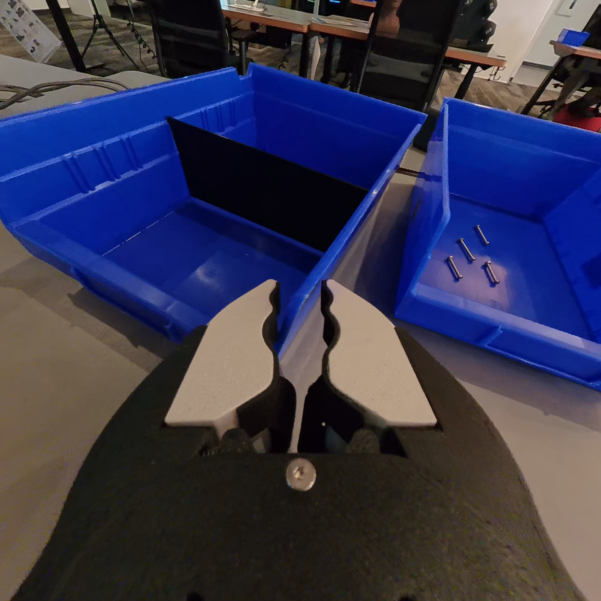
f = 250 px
**From the camera, how far is the spot at pixel (x=519, y=154)? Tell me briefly.**
Looks like 31.6 cm.

**Along the viewing direction, how far away is the spot at pixel (x=343, y=101)? Tell me briefly.**
That's 27.4 cm.

**what is distance of the spot at pixel (x=62, y=76) to the camera
Tell me briefly.**
Looks like 54.2 cm.

**depth of the spot at pixel (x=344, y=317)
Tell me briefly.**
I'd say 9.9 cm.

